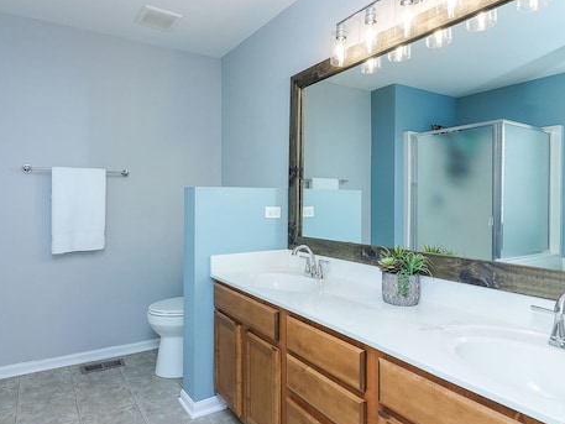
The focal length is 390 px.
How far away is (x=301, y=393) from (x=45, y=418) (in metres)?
1.52

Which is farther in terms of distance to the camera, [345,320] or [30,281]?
[30,281]

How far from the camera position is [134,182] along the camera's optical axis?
292cm

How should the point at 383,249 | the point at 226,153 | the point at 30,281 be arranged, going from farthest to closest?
the point at 226,153 > the point at 30,281 > the point at 383,249

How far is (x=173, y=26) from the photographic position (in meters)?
2.69

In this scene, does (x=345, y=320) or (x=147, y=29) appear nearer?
(x=345, y=320)

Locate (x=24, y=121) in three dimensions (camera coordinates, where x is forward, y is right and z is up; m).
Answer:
(2.49, -1.76, 0.61)

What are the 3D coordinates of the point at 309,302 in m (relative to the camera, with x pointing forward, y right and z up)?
(1.62, 0.11, -0.37)

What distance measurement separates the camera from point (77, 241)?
261cm

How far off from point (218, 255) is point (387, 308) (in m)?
1.01

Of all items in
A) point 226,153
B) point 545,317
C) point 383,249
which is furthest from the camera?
point 226,153

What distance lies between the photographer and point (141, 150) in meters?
2.95

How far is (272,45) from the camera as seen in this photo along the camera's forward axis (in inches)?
103

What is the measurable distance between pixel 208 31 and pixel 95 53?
0.85 metres

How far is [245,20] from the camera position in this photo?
2638mm

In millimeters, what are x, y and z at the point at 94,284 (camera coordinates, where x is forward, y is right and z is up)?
(2765, -1402, -544)

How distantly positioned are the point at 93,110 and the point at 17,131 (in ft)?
1.70

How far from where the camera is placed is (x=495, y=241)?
1.48 meters

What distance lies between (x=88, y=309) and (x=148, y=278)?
1.61 feet

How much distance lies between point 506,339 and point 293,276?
43.6 inches

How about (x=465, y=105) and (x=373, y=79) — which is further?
(x=373, y=79)

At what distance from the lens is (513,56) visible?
55.8 inches

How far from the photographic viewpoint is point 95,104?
274 centimetres
